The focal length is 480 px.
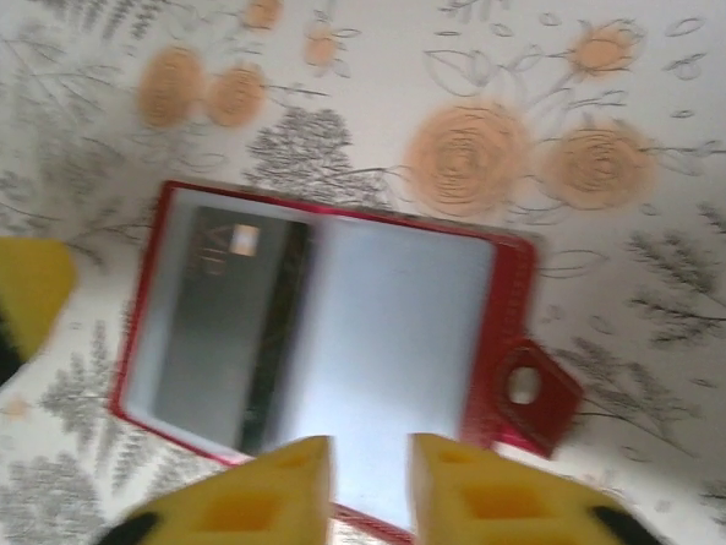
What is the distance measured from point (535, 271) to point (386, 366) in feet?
0.192

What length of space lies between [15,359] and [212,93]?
13.8 centimetres

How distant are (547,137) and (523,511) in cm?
12.1

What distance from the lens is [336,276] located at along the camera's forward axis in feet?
0.579

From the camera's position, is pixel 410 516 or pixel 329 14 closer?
pixel 410 516

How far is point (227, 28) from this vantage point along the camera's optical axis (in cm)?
21.4

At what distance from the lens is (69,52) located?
255 millimetres

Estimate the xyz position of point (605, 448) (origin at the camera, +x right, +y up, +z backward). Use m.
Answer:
(0.070, -0.051, -0.136)

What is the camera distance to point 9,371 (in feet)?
0.393

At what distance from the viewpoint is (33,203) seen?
0.251 meters

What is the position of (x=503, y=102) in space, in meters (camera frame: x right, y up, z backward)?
(0.048, 0.058, -0.161)

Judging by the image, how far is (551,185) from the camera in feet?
0.497

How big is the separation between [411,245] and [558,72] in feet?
0.243

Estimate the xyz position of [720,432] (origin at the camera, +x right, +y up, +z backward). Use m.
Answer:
(0.096, -0.043, -0.126)

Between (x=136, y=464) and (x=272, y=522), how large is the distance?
0.162m

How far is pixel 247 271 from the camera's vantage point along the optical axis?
192mm

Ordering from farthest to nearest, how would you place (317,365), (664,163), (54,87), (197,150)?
(54,87) → (197,150) → (317,365) → (664,163)

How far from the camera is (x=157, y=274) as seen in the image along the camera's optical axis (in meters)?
0.210

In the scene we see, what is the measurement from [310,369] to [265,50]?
0.443 feet

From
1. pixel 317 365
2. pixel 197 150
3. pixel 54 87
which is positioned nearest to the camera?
pixel 317 365

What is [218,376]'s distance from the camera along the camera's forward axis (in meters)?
0.191

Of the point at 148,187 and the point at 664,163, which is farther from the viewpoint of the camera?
the point at 148,187

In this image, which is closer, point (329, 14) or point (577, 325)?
point (577, 325)
